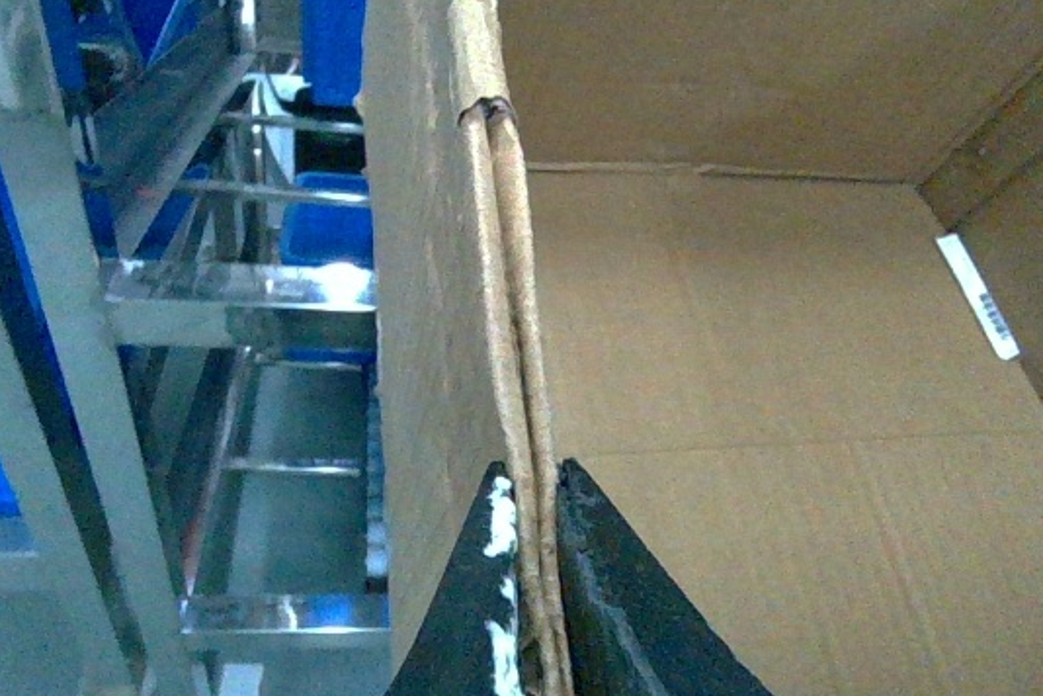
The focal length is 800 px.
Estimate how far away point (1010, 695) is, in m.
0.274
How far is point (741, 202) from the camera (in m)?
0.389
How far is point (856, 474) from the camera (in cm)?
31.4
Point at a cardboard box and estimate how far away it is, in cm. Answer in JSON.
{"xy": [764, 24], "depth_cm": 31.6}
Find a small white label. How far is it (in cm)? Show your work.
Pixel: (956, 253)
Edges: (945, 235), (1011, 357)
Apparent size = sqrt((1011 - 945)^2 + (357 - 235)^2) = 139 px
Physical size ≈ 6.8 cm
Distance = focal length * physical size / apparent size = 800 * 6.8 / 139 = 39.1 cm
